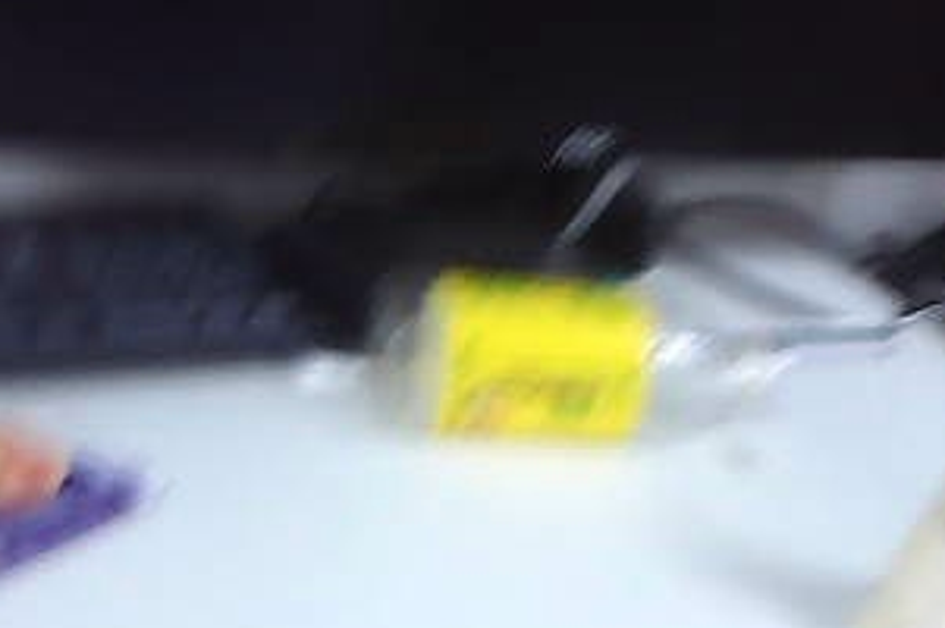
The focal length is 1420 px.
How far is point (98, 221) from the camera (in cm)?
62.3
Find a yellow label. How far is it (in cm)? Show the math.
Position in the image: (535, 359)
Edges: (424, 351), (646, 358)
Size in the image = √((646 - 424)² + (358 - 351)²) = 222 px
Actual size ≈ 8.8 cm
Distance from the camera = focal length × actual size / size in the image = 1420 × 8.8 / 222 = 56.3 cm
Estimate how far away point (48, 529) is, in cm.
46.4
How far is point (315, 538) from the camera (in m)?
0.495
